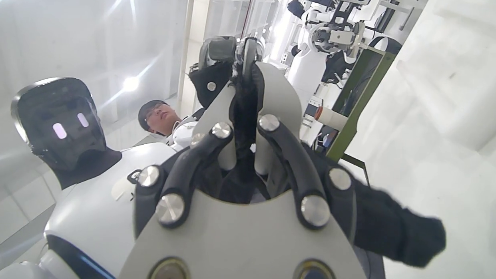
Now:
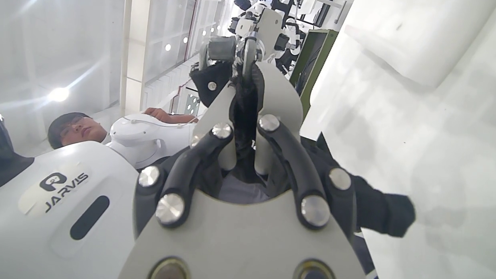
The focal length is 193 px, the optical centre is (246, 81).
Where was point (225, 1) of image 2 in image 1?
[279, 2]
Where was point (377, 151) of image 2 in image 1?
[412, 197]
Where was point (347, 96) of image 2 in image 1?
[393, 132]
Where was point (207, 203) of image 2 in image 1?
on the gripper
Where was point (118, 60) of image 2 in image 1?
[178, 57]
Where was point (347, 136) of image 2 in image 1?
[388, 173]
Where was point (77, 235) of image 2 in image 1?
hidden
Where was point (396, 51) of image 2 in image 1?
[441, 106]
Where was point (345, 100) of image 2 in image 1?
[391, 136]
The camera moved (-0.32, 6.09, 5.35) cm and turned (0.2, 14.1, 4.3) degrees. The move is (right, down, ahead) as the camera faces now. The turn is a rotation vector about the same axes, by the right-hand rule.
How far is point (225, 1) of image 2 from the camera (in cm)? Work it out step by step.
Same point in image 1: (279, 2)
Lens distortion: small
Without the rotation = (279, 2) rotated by (-0.2, -14.1, -4.3) degrees = (225, 3)
Parallax in y = 3 - 1 = 2 px, too small to triangulate
Depth ~ 617.1 cm
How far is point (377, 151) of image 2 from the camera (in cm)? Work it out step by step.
Same point in image 1: (412, 197)
Lens distortion: too large to triangulate
Depth ~ 29.6 cm
